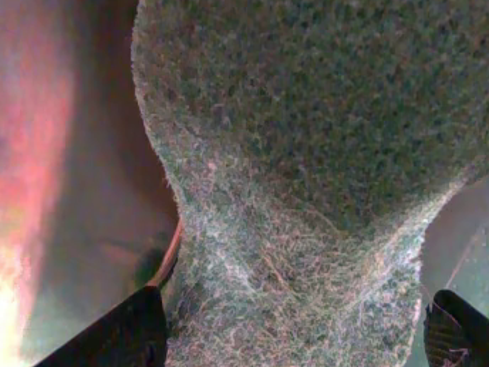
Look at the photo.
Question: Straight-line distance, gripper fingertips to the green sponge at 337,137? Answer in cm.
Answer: 4.3

